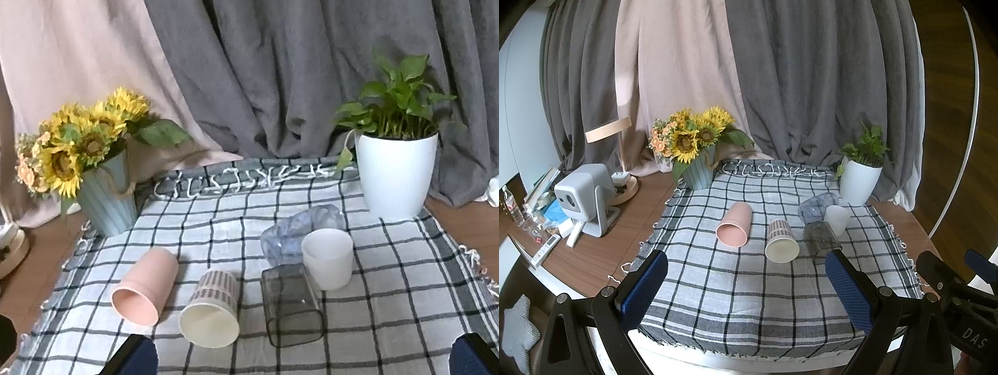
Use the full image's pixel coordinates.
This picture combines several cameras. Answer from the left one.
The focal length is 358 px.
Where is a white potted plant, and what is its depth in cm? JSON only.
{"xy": [394, 178], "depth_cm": 55.7}
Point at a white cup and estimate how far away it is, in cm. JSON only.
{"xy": [328, 258], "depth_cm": 45.7}
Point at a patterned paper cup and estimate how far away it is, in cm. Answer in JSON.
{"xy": [212, 309], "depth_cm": 40.6}
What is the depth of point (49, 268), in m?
0.606
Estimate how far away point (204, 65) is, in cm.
60.7
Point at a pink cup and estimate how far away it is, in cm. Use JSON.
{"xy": [142, 287], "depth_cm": 43.4}
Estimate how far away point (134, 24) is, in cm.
58.7
